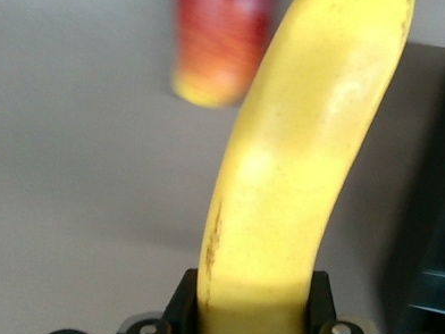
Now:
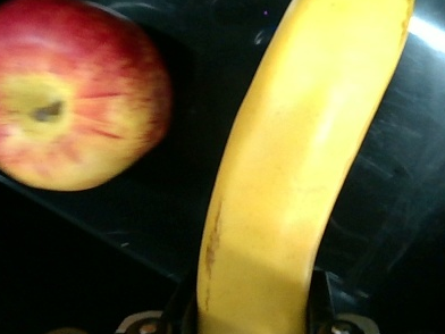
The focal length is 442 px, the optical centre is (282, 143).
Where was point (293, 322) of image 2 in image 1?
moved
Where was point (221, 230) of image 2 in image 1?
moved
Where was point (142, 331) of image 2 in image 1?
on the gripper
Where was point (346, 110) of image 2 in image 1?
moved
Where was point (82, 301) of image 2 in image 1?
out of view
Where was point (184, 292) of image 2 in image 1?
on the gripper
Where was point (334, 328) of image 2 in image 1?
on the gripper
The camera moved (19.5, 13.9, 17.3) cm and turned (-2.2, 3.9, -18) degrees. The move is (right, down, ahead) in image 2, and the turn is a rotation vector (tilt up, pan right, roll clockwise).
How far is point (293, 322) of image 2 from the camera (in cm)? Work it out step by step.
In image 1: it moved, so can't triangulate
Depth by eye ≈ 13.3 cm
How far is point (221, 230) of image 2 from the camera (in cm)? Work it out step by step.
In image 1: it moved, so can't triangulate
Depth by eye ≈ 12.7 cm
